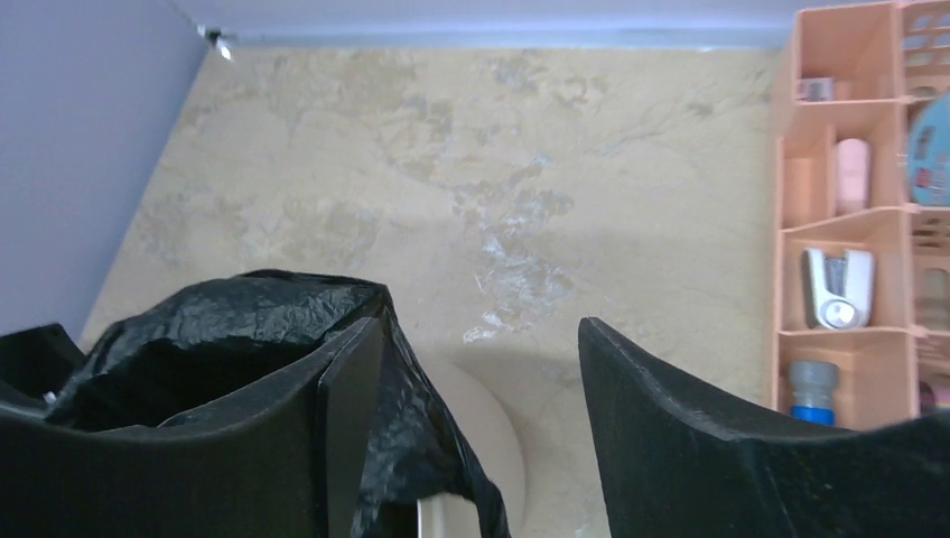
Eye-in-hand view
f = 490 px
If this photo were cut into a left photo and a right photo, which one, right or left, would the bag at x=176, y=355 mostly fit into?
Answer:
left
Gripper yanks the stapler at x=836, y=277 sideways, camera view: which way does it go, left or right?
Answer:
left
